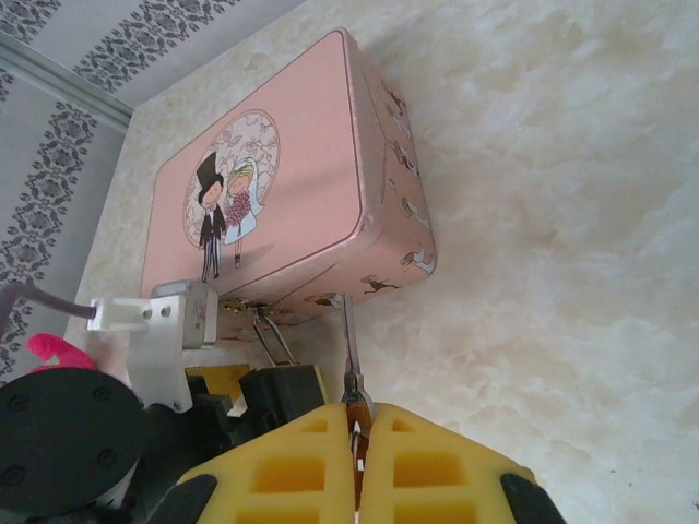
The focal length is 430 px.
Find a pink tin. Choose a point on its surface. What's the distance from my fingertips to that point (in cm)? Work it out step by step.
Where the fingertips would meet: pixel (352, 428), depth ≈ 9.3 cm
Pink tin: pixel (292, 206), depth ≈ 27.5 cm
Ahead = object depth − fingertip depth = 27.5 − 9.3 = 18.2 cm
Right of the fingertips ≈ -3.7 cm
Down from the fingertips ≈ -7.4 cm
Total distance = √(ahead² + right² + down²) = √(18.2² + (-3.7)² + (-7.4)²) = 20.0 cm
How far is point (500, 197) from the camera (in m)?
0.28
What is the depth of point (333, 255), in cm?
24.8
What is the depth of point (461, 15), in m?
0.35
